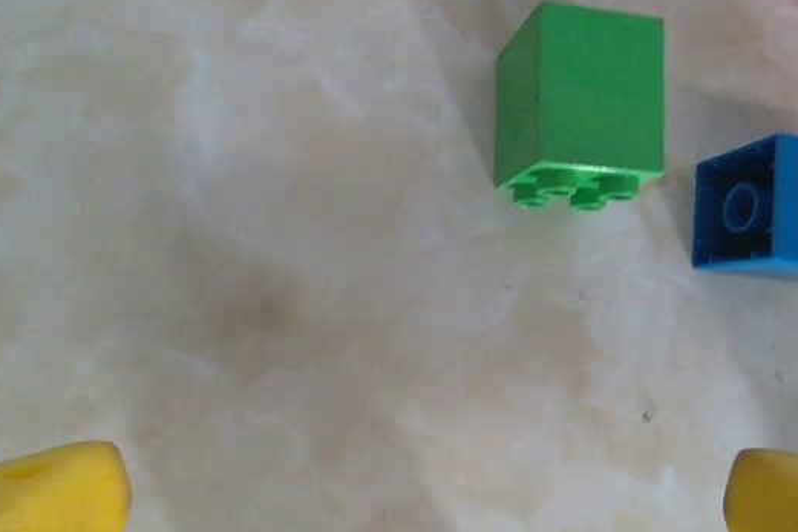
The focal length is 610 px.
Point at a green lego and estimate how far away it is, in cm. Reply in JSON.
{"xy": [579, 71], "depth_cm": 13.7}
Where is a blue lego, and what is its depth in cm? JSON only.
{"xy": [791, 206], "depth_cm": 14.4}
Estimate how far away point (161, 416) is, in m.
0.14
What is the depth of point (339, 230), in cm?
15.5
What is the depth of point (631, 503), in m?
0.16
